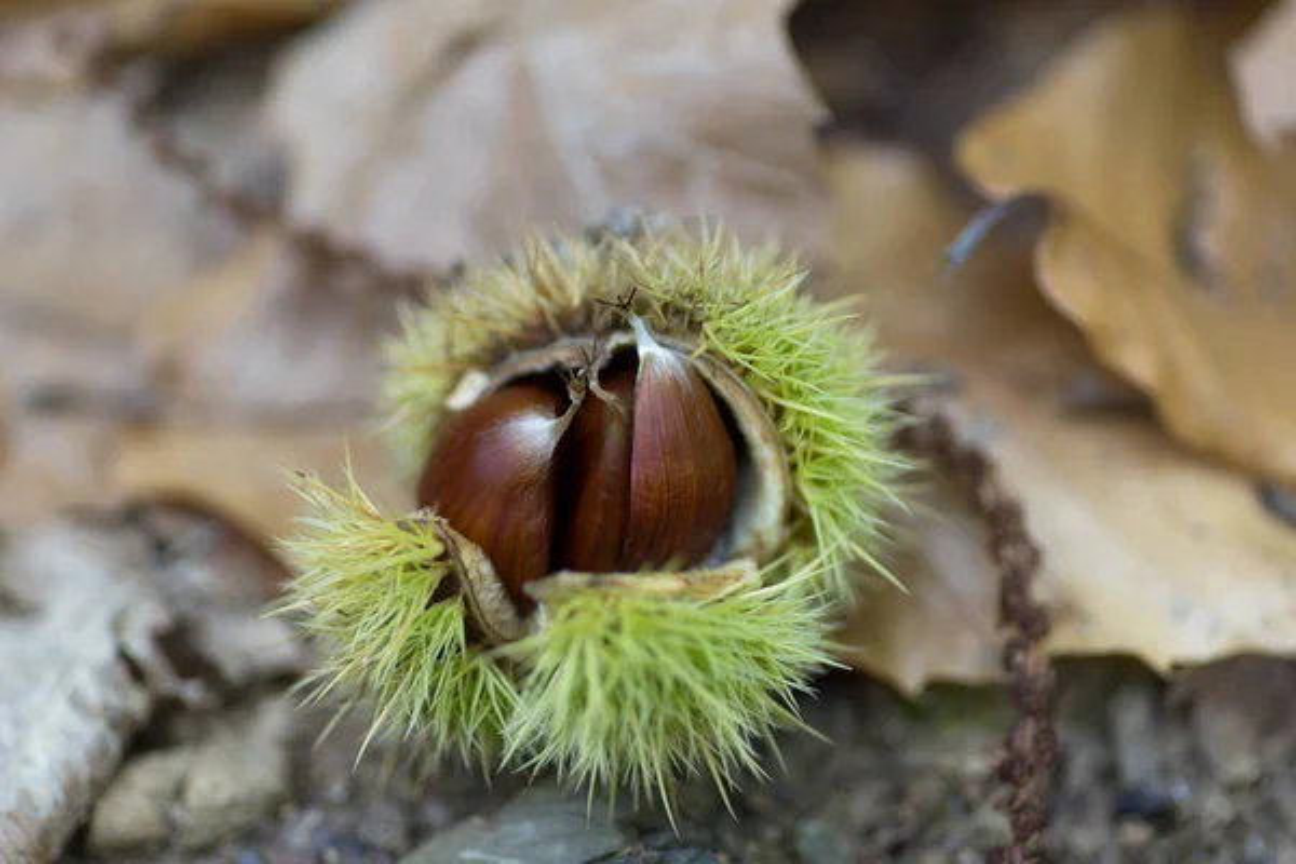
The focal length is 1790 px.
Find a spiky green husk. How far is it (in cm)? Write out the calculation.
Position in the image: (601, 636)
Endpoints: (394, 731), (843, 303)
Size in the image = √((843 − 394)² + (731 − 303)²) = 620 px
Physical size ≈ 7.0 cm
Depth = focal length × physical size / size in the image = 1790 × 7.0 / 620 = 20.2 cm
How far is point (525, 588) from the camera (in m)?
0.197
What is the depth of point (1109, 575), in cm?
22.7
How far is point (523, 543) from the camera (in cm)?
20.0
